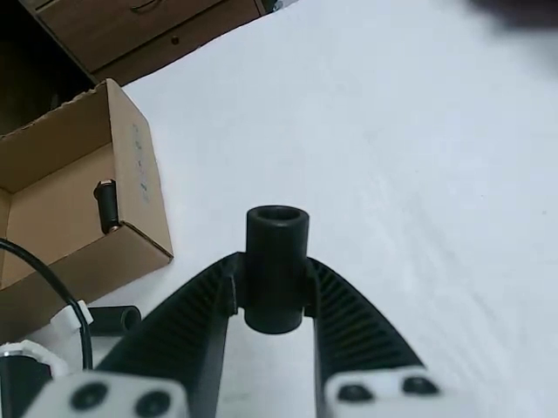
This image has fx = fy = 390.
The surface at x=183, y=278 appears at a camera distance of 261 mm.
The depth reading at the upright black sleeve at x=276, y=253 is 123 mm.
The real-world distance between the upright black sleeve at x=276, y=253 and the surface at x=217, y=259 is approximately 145 mm.
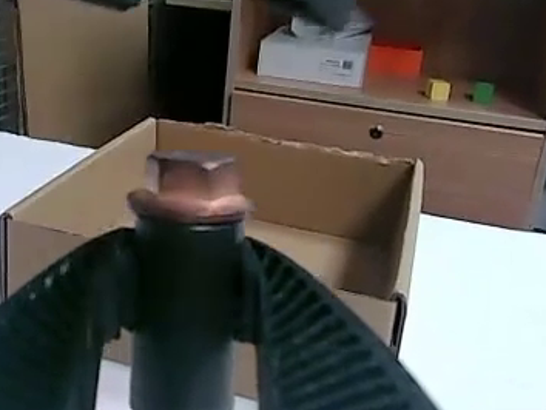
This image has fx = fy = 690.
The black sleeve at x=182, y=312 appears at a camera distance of 121 mm.
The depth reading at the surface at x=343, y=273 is 354 mm.
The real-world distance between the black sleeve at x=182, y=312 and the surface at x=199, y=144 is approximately 272 mm.
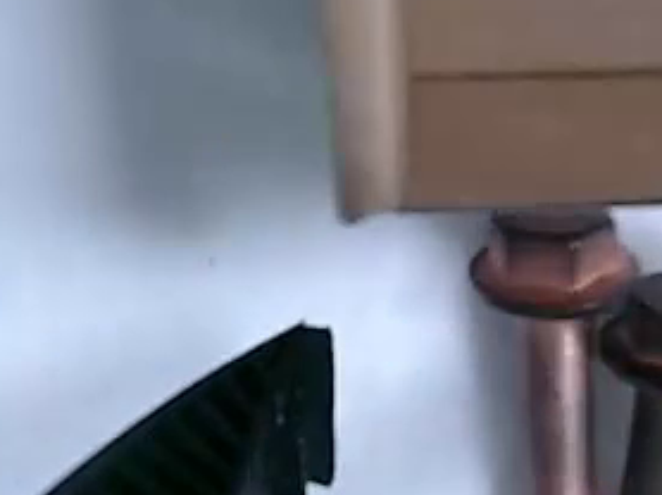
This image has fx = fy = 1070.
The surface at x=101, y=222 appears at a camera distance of 151 mm.
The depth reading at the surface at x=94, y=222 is 151 mm.
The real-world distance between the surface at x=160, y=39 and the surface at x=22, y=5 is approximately 18 mm.
